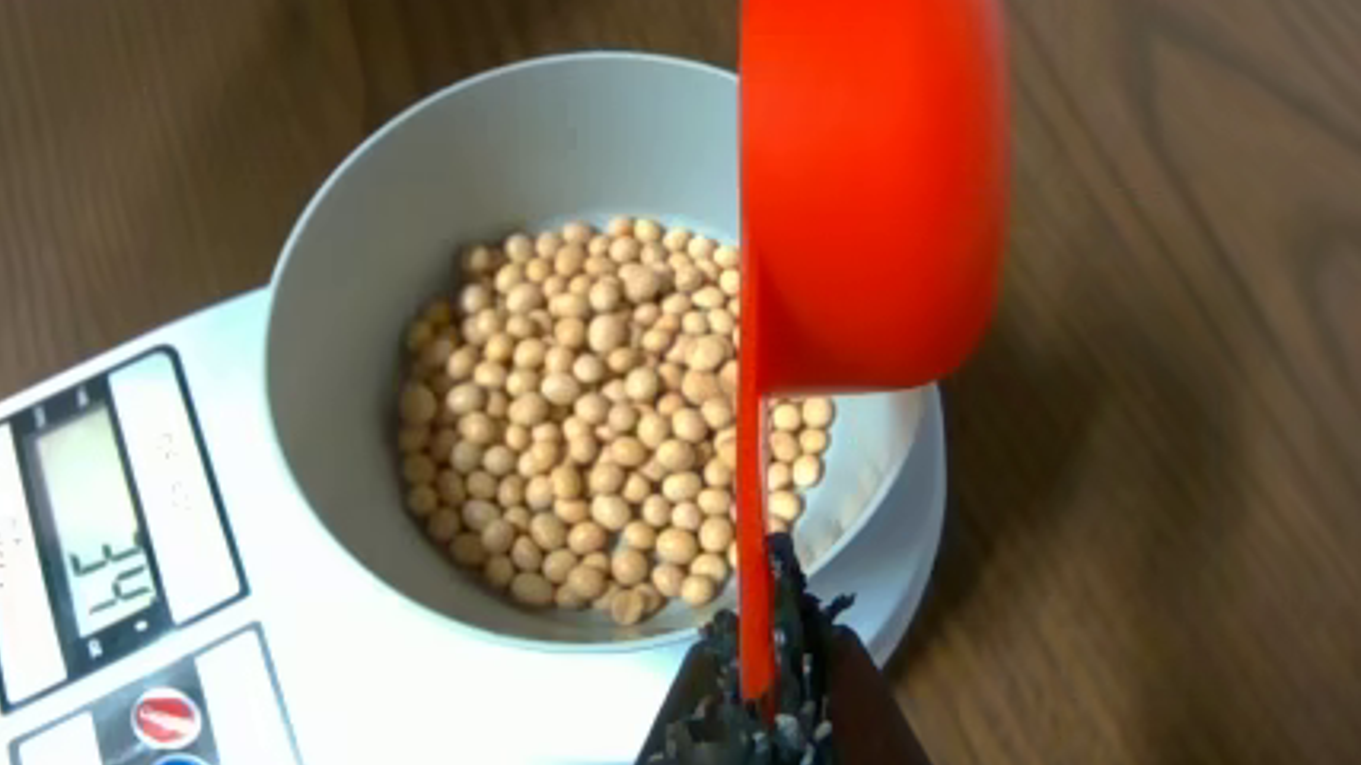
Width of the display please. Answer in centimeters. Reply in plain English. The width of the display is 1.9 centimeters.
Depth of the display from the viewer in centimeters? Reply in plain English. The image puts the display at a depth of 23.4 centimeters.
